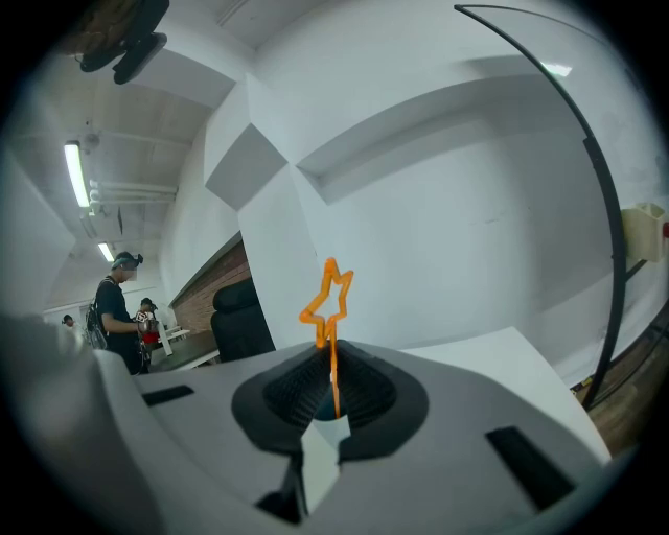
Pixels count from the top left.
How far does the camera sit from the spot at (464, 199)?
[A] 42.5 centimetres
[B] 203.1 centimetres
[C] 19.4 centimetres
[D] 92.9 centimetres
[A]

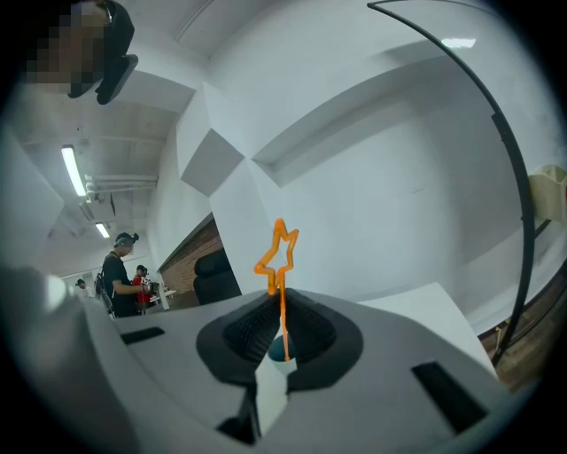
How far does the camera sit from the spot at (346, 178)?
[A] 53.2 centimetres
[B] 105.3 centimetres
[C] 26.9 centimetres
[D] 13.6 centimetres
[A]

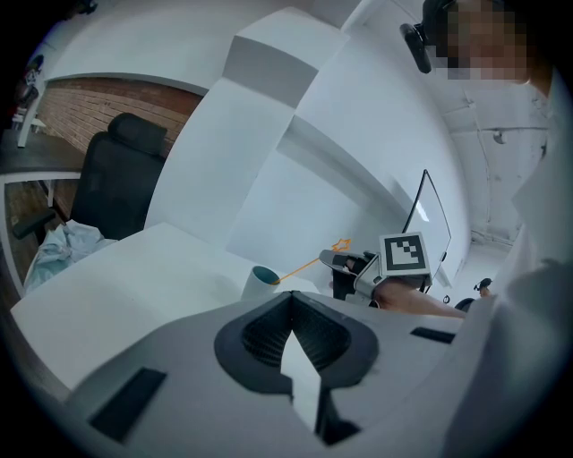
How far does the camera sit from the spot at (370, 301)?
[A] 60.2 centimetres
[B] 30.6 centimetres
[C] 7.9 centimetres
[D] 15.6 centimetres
[D]

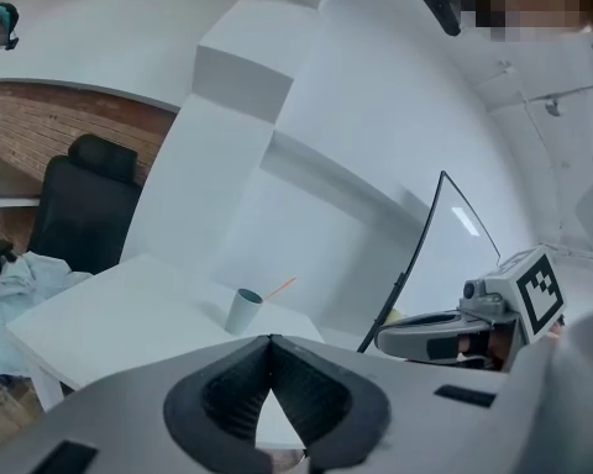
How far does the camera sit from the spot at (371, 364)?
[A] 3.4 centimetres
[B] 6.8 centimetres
[B]

